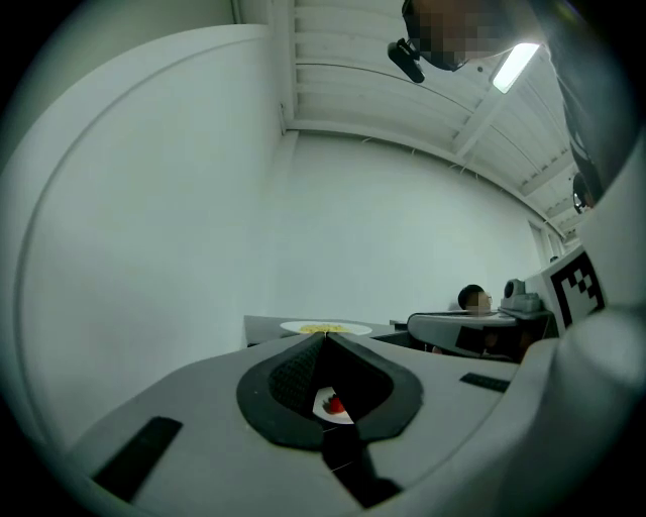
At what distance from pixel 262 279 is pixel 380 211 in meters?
1.00

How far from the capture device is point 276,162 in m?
1.16

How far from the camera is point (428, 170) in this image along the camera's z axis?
133.6 centimetres

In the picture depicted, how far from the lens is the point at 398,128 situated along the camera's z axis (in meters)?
1.24

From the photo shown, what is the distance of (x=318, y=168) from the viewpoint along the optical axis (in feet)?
4.04

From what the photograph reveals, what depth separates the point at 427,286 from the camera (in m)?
1.01

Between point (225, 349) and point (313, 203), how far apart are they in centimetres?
110.1

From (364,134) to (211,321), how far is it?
1.93 metres

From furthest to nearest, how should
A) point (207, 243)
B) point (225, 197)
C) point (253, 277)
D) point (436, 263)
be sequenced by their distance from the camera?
point (436, 263) → point (253, 277) → point (225, 197) → point (207, 243)

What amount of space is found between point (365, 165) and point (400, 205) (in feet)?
1.67

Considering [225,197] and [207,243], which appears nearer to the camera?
[207,243]

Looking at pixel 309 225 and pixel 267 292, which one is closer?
pixel 267 292

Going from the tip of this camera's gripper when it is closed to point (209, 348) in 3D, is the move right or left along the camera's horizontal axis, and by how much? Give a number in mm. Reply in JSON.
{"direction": "left", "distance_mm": 499}

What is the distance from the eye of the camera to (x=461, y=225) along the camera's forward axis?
1178mm

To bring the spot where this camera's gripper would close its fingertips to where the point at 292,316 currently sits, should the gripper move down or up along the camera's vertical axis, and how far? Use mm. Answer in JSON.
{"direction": "down", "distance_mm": 307}

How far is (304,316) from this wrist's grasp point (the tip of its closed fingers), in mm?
876

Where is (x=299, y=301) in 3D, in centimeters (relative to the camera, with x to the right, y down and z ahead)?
(-15.4, 26.9, 94.2)

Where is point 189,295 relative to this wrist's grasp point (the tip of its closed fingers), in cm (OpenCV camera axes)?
(-49.3, 7.7, 32.9)

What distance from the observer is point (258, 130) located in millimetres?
796

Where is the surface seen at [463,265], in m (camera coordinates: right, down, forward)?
(1.241, 0.052, 1.072)

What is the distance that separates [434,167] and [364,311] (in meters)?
1.76

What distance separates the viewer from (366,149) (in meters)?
1.34

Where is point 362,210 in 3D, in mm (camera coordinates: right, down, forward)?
(306, -381, 1142)

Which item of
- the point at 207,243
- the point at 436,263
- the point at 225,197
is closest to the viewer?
the point at 207,243

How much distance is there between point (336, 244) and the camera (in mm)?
1056

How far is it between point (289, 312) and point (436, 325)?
35.86 inches

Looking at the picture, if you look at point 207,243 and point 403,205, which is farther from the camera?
point 403,205
